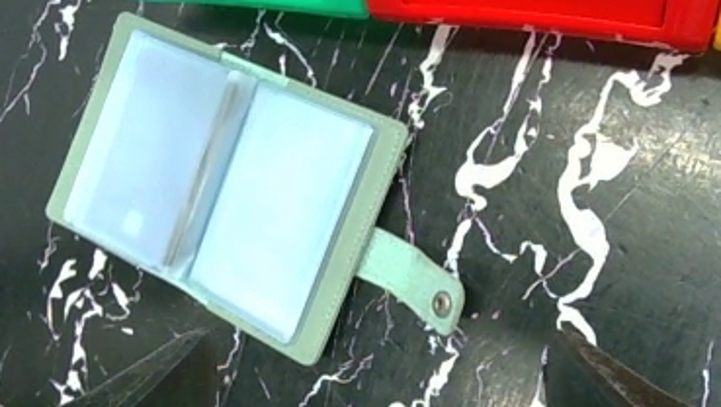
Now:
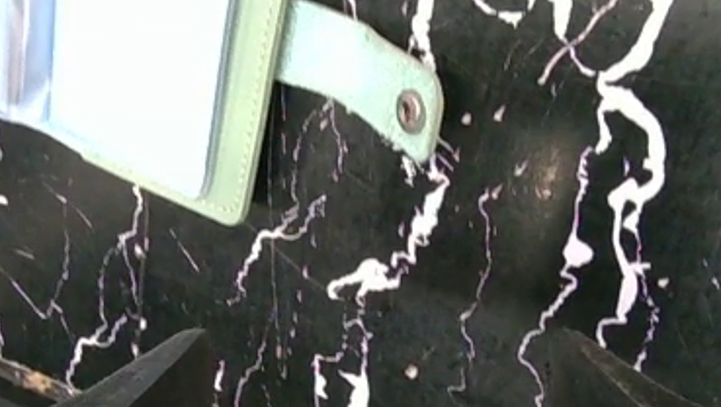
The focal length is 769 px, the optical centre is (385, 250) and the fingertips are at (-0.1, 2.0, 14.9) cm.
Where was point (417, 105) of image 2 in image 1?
[447, 300]
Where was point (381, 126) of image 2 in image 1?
[421, 311]
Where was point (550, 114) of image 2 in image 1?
[527, 319]
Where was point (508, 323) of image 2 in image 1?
out of view
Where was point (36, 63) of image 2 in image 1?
[189, 243]
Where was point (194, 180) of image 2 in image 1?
[287, 331]
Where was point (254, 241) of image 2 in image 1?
[316, 381]
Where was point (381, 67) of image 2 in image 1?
[426, 275]
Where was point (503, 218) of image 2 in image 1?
[491, 382]
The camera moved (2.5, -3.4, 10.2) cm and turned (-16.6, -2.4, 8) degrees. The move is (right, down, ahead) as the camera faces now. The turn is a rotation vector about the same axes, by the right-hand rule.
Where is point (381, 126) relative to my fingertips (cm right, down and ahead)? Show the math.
Same point in image 1: (421, 311)
Lens distortion: small
Without the rotation = (421, 311) rotated by (16.6, 2.4, -8) degrees = (447, 78)
Disparity in x = 447 - 381 = 66 px
Pixels from centre = 447 - 385 = 62 px
Depth = (focal length * move right - pixels from centre * move ahead) / disparity = (769 * 2.5 - 62 * 10.2) / 66 = (1922.5 - 632.4) / 66 = 1290.1 / 66 = 19.5 cm
Right of the camera = (x - centre x) * depth / focal length = (381 - 385) * 19.5 / 769 = -0.1 cm
Down from the camera = (y - centre y) * depth / focal length = (126 - 250) * 19.5 / 769 = -3.1 cm
Offset = (right, down, depth) - fingertips = (-0.1, -3.1, 19.5) - (-0.1, 2.0, 14.9) = (0.0, -5.1, 4.6) cm
If I closed now, would that point be between the fingertips? no
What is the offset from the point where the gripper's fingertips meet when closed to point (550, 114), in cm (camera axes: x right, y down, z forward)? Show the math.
Same point in image 1: (527, 319)
Lens distortion: small
Without the rotation = (527, 319) rotated by (16.6, 2.4, -8) degrees = (557, 71)
Disparity in y = 71 - 114 = -43 px
Pixels from centre = 71 - 250 = -179 px
Depth = (focal length * move down - pixels from centre * move ahead) / disparity = (769 * (-3.4) - (-179) * 10.2) / (-43) = (-2614.6 - (-1825.8)) / (-43) = -788.8 / (-43) = 18.3 cm
Right of the camera = (x - centre x) * depth / focal length = (550 - 385) * 18.3 / 769 = 3.9 cm
Down from the camera = (y - centre y) * depth / focal length = (114 - 250) * 18.3 / 769 = -3.2 cm
Offset = (right, down, depth) - fingertips = (3.9, -3.2, 18.3) - (-0.1, 2.0, 14.9) = (4.0, -5.2, 3.4) cm
If I closed now, would that point be between the fingertips? no
